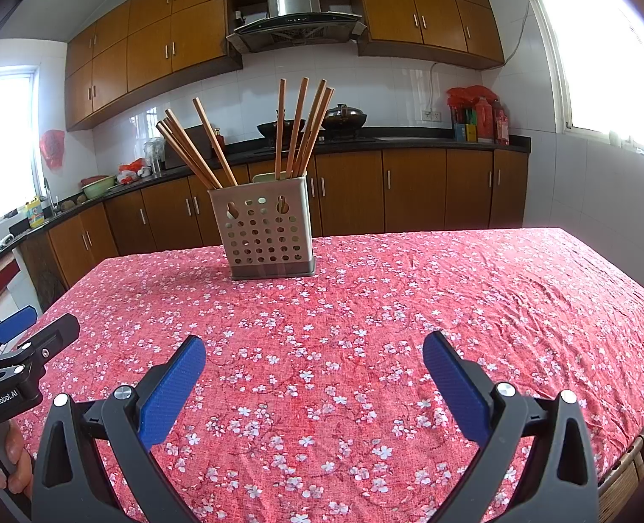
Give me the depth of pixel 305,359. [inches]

It's about 9.5 in away.

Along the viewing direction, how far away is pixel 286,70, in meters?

About 1.595 m from the camera.

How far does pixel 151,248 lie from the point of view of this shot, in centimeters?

That's 156.5 cm.

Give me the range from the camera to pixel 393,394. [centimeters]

It's roughly 19.5 cm from the lens.

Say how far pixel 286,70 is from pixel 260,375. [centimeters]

approx 208.5 cm

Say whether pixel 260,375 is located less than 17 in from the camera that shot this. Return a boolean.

true

